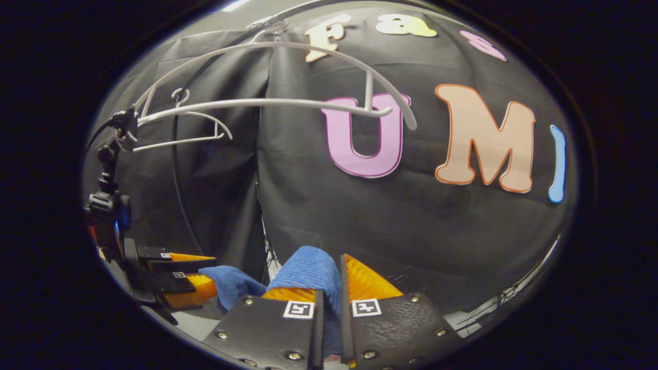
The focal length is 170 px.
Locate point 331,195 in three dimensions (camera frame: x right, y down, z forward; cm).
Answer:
(0.2, 2.2, 55.8)

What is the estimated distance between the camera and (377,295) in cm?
7.5

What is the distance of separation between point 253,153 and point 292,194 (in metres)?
0.262

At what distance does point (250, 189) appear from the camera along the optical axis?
65.4 centimetres

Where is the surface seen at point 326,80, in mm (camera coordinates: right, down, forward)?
(-16, -421, 449)

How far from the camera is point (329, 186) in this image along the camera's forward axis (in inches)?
21.81

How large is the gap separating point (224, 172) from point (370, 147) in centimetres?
53.5

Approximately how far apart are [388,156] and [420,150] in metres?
0.093

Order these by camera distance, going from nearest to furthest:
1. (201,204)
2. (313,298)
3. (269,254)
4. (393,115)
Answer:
(313,298), (393,115), (201,204), (269,254)

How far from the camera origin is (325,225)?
1.987ft

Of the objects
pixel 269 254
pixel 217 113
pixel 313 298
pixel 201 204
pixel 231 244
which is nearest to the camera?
pixel 313 298

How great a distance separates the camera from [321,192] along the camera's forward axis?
57.5cm

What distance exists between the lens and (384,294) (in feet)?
0.248

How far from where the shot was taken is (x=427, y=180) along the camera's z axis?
0.382 meters

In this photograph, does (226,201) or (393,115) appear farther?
(226,201)

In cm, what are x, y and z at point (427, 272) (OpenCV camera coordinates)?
(33.8, 32.9, 43.4)

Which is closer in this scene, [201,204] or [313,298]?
[313,298]

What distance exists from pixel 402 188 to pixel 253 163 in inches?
22.91

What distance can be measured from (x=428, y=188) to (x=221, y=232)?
80.3 cm

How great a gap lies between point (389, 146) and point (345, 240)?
397 millimetres

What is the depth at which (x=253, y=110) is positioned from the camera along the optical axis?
21.51 inches

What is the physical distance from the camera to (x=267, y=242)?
2.733ft
